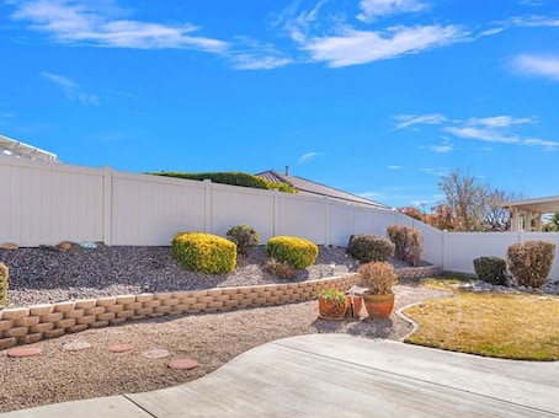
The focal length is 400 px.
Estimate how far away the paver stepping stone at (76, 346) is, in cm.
519.5
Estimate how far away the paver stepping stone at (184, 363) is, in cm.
461.1
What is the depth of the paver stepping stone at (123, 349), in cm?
509.8
